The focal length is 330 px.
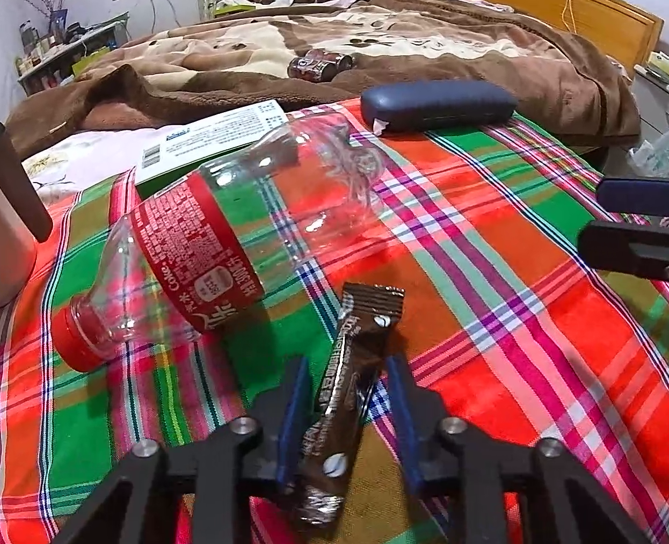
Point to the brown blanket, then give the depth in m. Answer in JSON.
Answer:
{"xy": [408, 42], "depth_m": 0.698}

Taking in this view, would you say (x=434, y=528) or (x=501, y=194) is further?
(x=501, y=194)

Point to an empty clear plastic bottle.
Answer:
(225,246)

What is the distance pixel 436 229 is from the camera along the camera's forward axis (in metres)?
0.164

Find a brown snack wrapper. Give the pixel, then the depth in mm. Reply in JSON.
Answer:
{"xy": [349, 385], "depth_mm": 104}

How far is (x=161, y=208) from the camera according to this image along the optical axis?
0.331 feet

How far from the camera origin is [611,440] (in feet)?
0.286

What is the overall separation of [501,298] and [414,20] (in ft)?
4.158

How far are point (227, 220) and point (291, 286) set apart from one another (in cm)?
5.0

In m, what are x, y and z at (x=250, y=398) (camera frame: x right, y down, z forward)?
(-0.032, 0.047, 0.115)

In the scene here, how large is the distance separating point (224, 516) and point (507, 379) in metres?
0.110

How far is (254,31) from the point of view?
31.29 inches

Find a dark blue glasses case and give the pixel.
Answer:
(435, 106)

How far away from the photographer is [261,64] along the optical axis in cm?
55.5

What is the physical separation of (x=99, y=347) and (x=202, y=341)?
0.046 m

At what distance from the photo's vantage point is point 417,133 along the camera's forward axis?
23.1cm

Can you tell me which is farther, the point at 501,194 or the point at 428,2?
the point at 428,2

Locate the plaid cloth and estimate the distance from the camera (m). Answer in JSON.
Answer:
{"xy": [515, 332], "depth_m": 0.124}

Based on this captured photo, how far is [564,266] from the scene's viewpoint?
145 millimetres

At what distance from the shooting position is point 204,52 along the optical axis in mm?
621

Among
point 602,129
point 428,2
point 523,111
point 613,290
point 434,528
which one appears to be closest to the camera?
point 434,528

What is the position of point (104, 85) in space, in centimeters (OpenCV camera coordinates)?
(-45.6, -36.7, 45.2)
